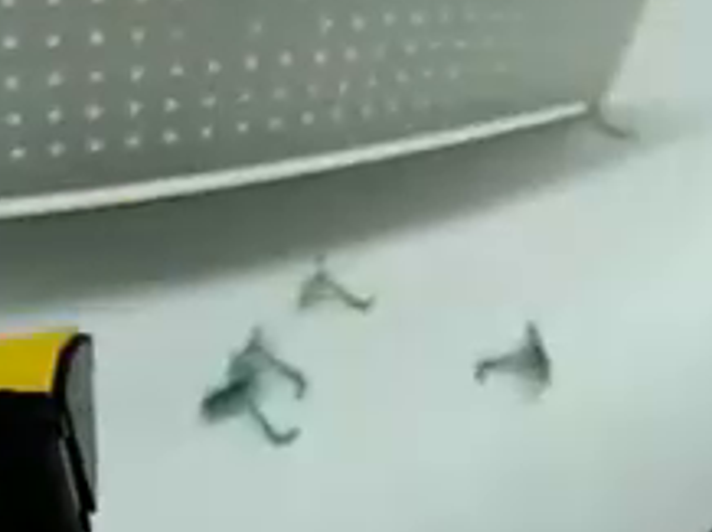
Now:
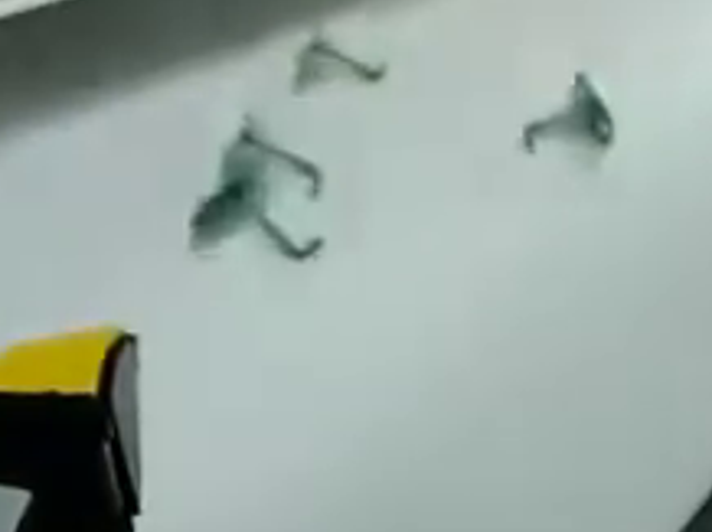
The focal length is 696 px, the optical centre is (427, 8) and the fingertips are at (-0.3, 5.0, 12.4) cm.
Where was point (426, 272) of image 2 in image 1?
[375, 469]
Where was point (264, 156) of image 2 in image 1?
[263, 362]
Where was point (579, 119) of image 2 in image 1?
[527, 359]
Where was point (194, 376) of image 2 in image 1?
[178, 529]
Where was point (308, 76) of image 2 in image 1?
[308, 301]
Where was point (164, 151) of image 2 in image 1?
[184, 344]
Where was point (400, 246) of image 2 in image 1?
[362, 450]
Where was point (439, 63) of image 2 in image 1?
[419, 301]
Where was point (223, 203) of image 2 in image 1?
[227, 396]
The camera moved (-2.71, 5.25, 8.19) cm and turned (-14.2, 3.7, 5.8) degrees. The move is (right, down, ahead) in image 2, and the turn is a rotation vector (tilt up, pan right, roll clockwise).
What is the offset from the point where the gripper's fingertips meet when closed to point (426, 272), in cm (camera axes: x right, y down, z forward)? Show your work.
Match in image 1: (375, 469)
Lens distortion: noticeable, but triangulation still works here
With the camera's turn undone = (375, 469) rotated by (14.2, -3.7, -5.8) degrees = (372, 258)
Shift in x = 372 - 426 = -54 px
Pixels from centre = 372 - 427 = -55 px
Depth = (focal length × move right - pixels from centre × move ahead) / shift = (696 × (-2.71) - (-55) × 8.19) / (-54) = (-1886.16 - (-450.45)) / (-54) = -1435.71 / (-54) = 26.6 cm
Right of the camera ≈ 0.0 cm
Down from the camera ≈ 10.7 cm
Offset = (right, down, depth) - fingertips = (0.0, 10.7, 26.6) - (-0.3, 5.0, 12.4) = (0.3, 5.7, 14.2) cm
Would the fingertips close on that exact spot? no
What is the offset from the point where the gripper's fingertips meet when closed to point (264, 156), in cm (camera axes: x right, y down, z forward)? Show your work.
Match in image 1: (263, 362)
Lens distortion: too large to triangulate
Estimated depth ≈ 29.4 cm
Right of the camera ≈ -7.1 cm
Down from the camera ≈ 6.5 cm
Offset = (right, down, depth) - fingertips = (-7.1, 6.5, 29.4) - (-0.3, 5.0, 12.4) = (-6.8, 1.5, 17.0) cm
Would the fingertips close on that exact spot? no
